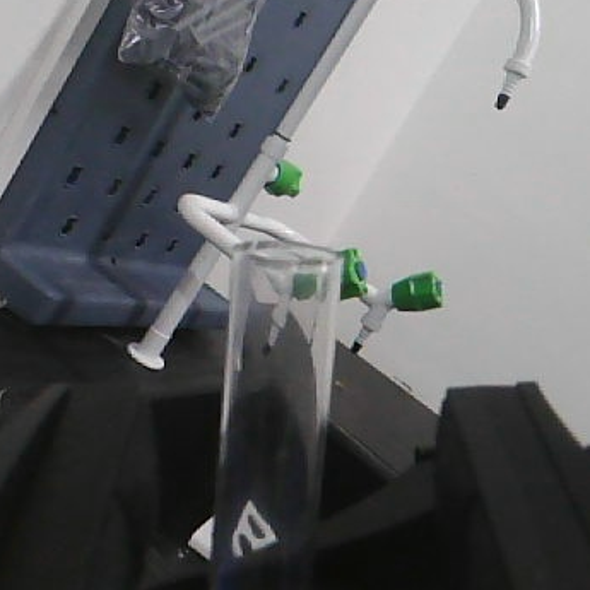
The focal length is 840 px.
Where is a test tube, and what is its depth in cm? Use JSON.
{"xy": [284, 284], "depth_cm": 12.5}
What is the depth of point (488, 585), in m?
0.084
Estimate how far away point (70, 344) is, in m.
0.837
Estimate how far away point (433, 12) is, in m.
1.401
